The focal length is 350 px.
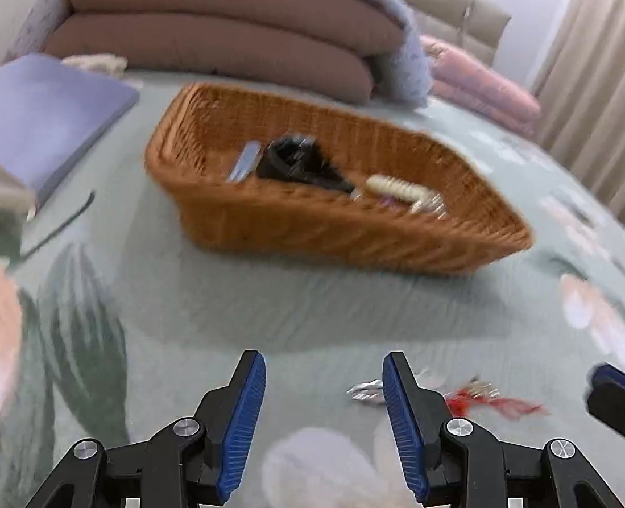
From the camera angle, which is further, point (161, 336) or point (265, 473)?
point (161, 336)

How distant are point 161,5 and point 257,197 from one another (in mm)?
510

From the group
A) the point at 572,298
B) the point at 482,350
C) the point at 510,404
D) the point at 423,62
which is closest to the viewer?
the point at 510,404

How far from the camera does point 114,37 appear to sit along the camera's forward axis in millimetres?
422

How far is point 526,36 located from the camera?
1.665m

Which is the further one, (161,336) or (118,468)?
(161,336)

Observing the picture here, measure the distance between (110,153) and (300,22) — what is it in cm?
42.9

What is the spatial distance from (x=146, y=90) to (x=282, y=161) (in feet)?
1.105

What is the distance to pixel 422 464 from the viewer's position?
6.8cm

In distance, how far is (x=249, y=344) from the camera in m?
0.178

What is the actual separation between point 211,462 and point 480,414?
0.576 feet

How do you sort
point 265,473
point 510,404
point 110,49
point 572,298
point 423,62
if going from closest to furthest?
1. point 265,473
2. point 510,404
3. point 572,298
4. point 110,49
5. point 423,62

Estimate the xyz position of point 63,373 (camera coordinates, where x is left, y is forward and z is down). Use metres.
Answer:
(0.119, 0.129, 0.055)

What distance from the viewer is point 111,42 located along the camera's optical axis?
424mm

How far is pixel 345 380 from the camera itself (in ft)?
0.582

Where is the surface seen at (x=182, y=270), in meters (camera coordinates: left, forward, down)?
(0.079, 0.202, 0.009)

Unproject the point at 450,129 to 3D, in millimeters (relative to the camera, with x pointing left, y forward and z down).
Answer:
(-333, 773, -306)

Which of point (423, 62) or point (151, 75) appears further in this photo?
point (423, 62)

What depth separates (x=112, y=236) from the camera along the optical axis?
0.202m

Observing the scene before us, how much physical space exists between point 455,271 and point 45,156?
1.133ft

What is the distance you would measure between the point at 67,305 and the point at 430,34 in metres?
1.955

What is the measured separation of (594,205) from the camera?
904 millimetres

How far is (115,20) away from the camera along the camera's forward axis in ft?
1.355
